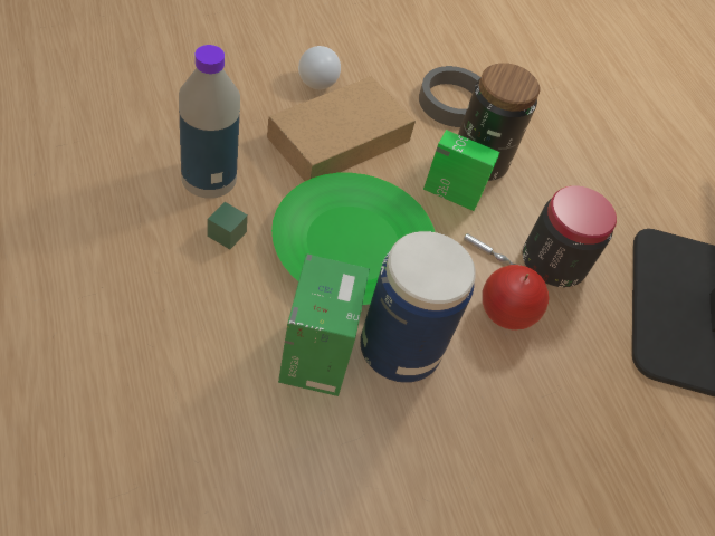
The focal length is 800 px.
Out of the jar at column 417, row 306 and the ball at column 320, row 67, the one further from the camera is the ball.
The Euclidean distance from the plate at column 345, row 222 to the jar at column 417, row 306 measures 249 millimetres.
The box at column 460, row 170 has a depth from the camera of 960 millimetres.
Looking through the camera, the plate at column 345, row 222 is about 954 millimetres away.
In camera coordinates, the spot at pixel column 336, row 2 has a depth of 1207 millimetres.
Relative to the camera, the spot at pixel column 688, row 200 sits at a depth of 1071 millimetres.
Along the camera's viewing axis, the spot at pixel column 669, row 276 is 975 millimetres out.
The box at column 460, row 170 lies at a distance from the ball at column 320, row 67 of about 240 millimetres.
